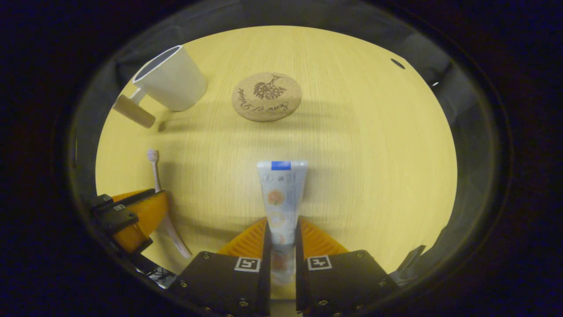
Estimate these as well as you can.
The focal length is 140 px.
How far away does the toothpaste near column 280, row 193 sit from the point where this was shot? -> 103 mm
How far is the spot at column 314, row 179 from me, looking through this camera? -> 152 mm
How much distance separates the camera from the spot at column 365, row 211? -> 146 mm
